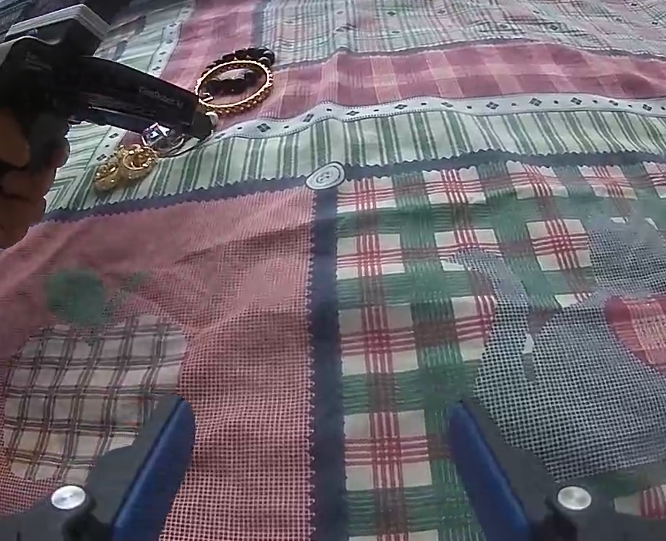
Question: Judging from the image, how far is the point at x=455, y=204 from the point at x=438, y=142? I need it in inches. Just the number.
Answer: 2.3

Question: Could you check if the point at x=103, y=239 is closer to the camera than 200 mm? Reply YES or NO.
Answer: NO

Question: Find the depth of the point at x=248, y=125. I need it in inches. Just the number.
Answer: 12.8

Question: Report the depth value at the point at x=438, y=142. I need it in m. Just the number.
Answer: 0.288

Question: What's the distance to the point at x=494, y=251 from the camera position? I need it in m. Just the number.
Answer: 0.230

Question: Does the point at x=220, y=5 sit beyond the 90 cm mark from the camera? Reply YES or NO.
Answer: NO

